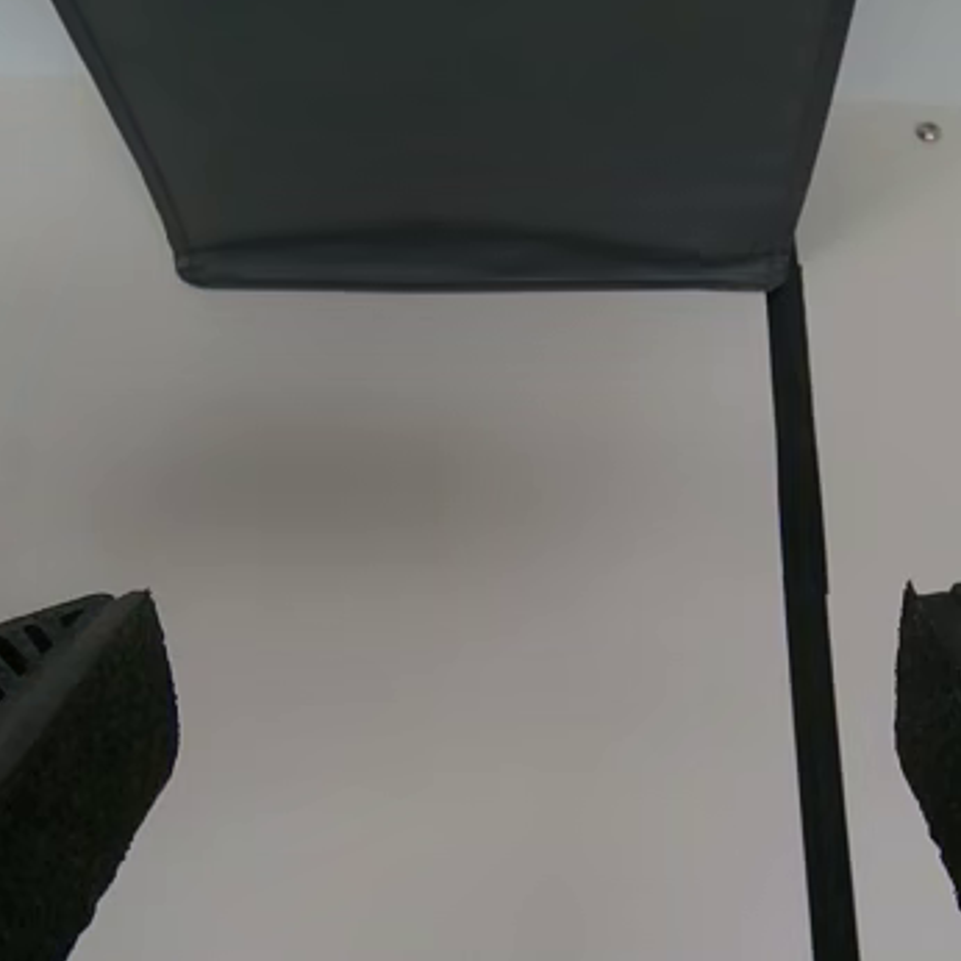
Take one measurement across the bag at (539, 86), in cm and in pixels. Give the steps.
True size: about 29.0 cm
Edge pixels: (98, 86), (831, 86)
Apparent size = 831 - 98 = 733 px
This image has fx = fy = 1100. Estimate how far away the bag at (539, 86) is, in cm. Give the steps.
Depth = focal length * true size / apparent size = 1100 * 29.0 / 733 = 43.5 cm
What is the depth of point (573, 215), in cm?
49.1
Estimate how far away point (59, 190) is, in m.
0.547
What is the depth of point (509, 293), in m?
0.532
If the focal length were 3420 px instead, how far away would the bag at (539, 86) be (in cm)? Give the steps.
Depth = focal length * true size / apparent size = 3420 * 29.0 / 733 = 135.3 cm
